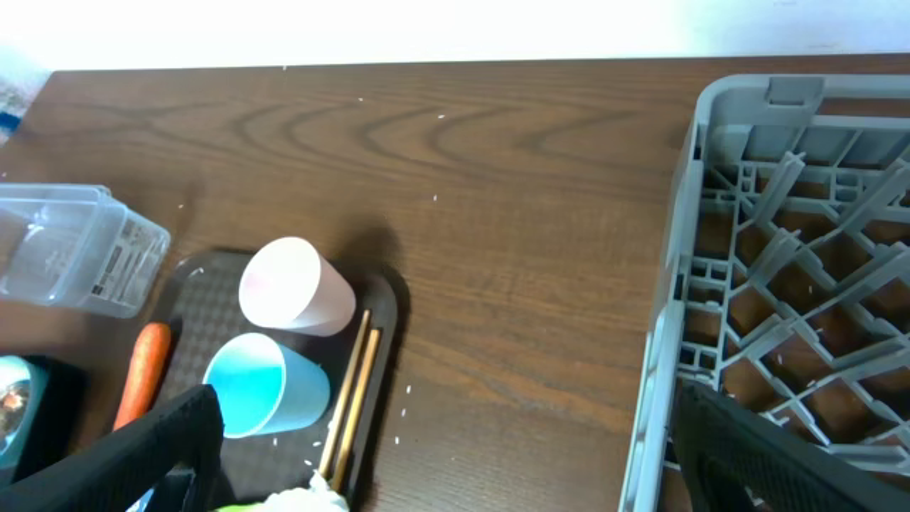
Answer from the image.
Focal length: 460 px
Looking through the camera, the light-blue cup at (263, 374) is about 39 centimeters away.
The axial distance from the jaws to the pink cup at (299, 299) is 25 centimeters.
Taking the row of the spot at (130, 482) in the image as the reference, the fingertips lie above it.
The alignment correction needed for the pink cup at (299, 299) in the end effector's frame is 12 centimeters to the left and 12 centimeters down.
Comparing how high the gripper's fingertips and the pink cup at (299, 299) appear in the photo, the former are lower.
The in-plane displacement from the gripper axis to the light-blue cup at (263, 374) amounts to 16 centimeters to the left and 19 centimeters down.
